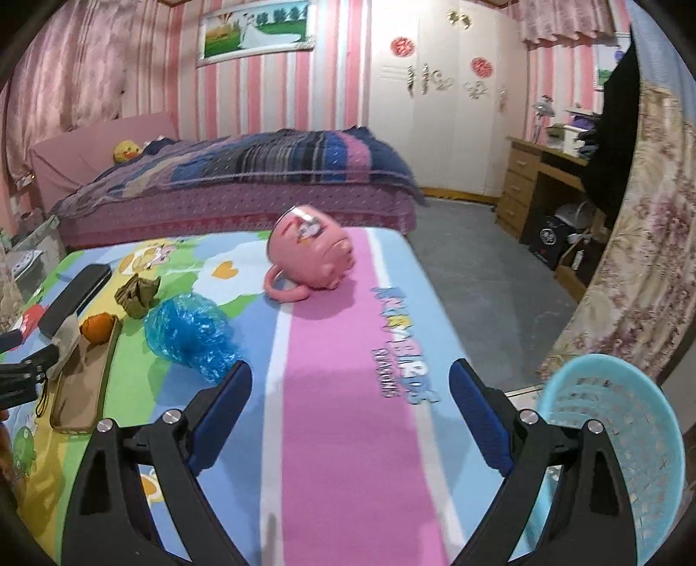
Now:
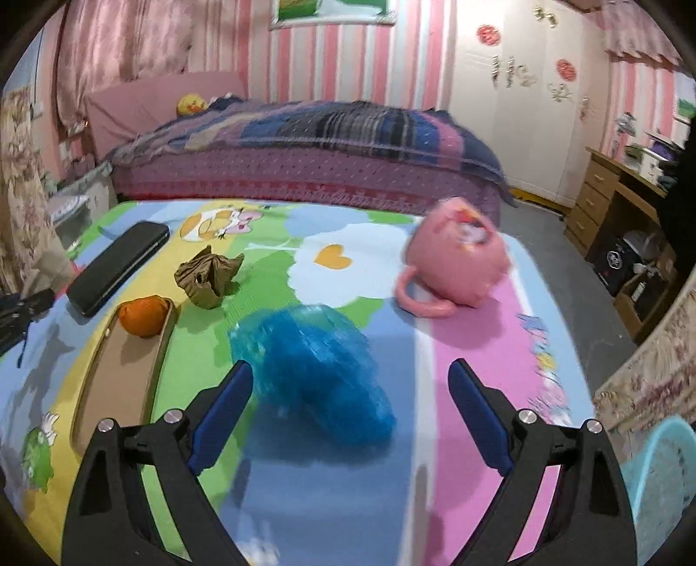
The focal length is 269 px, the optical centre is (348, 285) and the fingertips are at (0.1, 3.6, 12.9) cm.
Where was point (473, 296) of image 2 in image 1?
[320, 278]
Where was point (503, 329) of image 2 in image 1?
[355, 301]
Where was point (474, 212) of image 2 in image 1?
[315, 213]
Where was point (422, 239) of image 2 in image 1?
[274, 242]
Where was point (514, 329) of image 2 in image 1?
[366, 300]
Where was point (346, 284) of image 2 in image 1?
[232, 287]
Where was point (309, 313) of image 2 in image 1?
[182, 298]
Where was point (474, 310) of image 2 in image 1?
[331, 291]
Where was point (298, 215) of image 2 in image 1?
[203, 243]
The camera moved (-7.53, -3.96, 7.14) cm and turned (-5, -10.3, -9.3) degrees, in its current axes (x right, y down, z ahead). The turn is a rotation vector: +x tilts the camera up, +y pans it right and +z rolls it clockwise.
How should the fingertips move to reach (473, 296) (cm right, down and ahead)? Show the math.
Match in image 1: (320, 278)
Lens distortion: too large to triangulate
Estimated depth ≈ 19.5 cm
Right of the camera ≈ 9.8 cm
Down from the camera ≈ 0.9 cm
Offset = (right, down, depth) − fingertips = (9.8, 0.9, 19.5) − (0.1, 3.6, 12.9) = (9.7, -2.7, 6.6) cm
Would the fingertips close on that exact spot? no
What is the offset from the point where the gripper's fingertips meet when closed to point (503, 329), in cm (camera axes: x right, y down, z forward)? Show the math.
Match in image 1: (355, 301)
Lens distortion: too large to triangulate
Estimated depth ≈ 19.7 cm
Right of the camera ≈ 13.0 cm
Down from the camera ≈ 3.7 cm
Offset = (right, down, depth) − fingertips = (13.0, 3.7, 19.7) − (0.1, 3.6, 12.9) = (12.9, 0.1, 6.8) cm
Would the fingertips close on that exact spot? no
